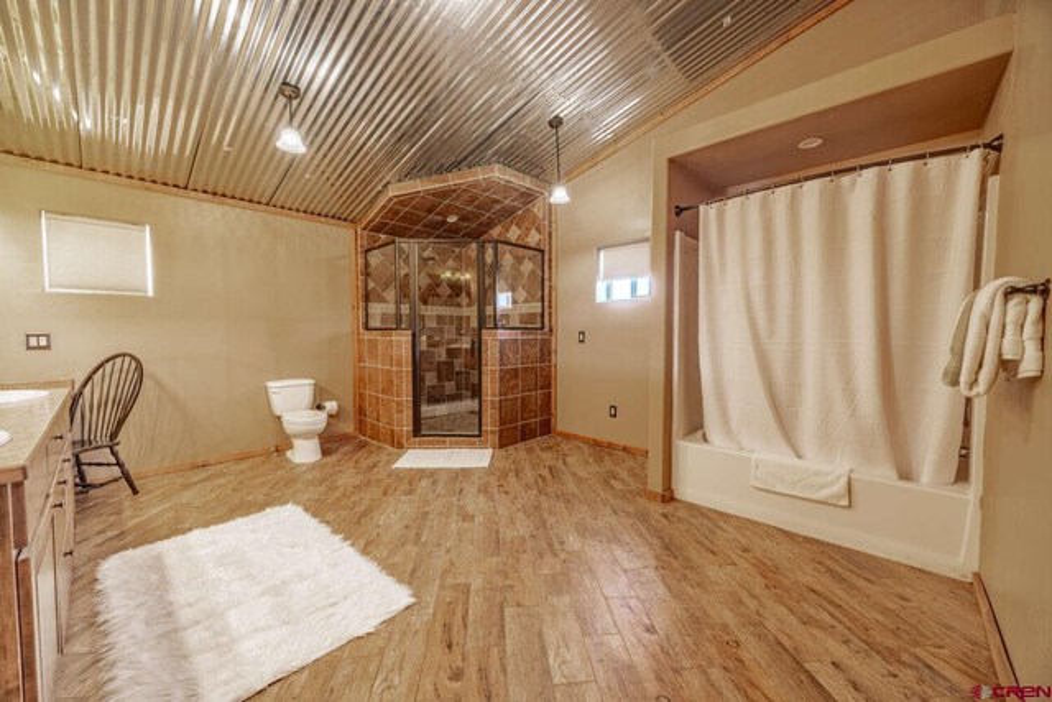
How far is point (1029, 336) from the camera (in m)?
1.168
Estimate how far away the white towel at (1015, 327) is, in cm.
121.9
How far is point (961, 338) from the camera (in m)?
1.412
